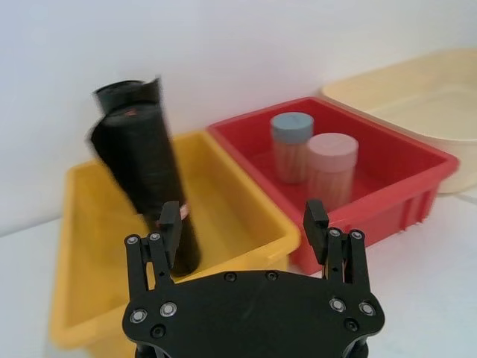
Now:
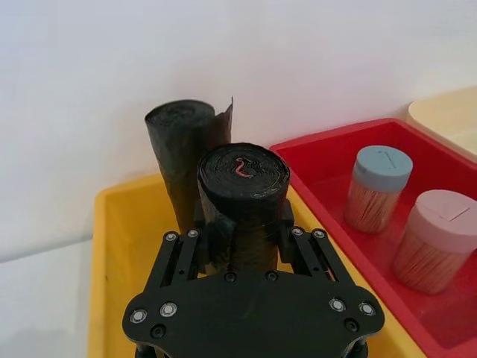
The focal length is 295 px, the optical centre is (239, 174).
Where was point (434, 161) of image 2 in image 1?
[339, 123]
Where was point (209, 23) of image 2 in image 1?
[143, 29]
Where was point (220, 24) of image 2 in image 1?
[153, 29]
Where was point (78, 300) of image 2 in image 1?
[55, 258]
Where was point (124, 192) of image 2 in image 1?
[89, 168]
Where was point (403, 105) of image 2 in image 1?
[319, 87]
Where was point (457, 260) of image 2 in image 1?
[341, 179]
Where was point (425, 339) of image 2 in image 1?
[300, 218]
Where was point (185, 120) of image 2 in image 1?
[122, 90]
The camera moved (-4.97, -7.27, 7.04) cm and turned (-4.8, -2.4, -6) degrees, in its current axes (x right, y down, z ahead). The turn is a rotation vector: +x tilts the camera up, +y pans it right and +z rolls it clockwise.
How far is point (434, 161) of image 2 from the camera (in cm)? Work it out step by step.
Match in image 1: (339, 123)
Lens distortion: small
Without the rotation = (339, 123) rotated by (4.8, 2.4, 6) degrees = (361, 108)
Shift in x = 361 - 434 = -73 px
Pixels from centre = 361 - 239 = 122 px
Depth = (focal length * move right - pixels from centre * move ahead) / shift = (295 * (-4.97) - 122 * 7.04) / (-73) = (-1466.15 - 858.88) / (-73) = -2325.03 / (-73) = 31.8 cm
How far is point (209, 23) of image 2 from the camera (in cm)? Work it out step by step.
Match in image 1: (143, 29)
Lens distortion: small
Without the rotation = (143, 29) rotated by (4.8, 2.4, 6) degrees = (170, -10)
Shift in x = 170 - 209 = -39 px
Pixels from centre = 170 - 239 = -69 px
Depth = (focal length * move right - pixels from centre * move ahead) / shift = (295 * (-4.97) - (-69) * 7.04) / (-39) = (-1466.15 - (-485.76)) / (-39) = -980.39 / (-39) = 25.1 cm
